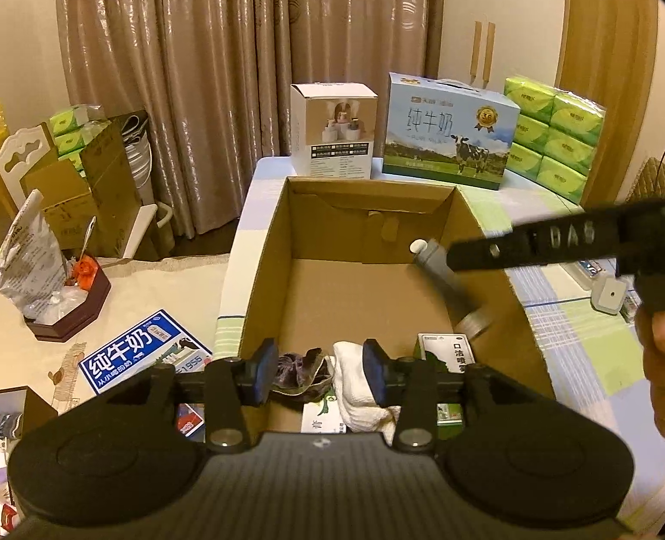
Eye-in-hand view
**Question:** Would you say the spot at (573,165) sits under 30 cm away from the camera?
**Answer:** no

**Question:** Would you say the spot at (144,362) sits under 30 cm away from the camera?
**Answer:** no

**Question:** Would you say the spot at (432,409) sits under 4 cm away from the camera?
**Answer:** no

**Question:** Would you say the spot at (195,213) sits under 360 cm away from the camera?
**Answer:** yes

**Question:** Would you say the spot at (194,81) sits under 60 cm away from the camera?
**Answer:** no

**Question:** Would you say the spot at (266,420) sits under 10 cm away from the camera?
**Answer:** no

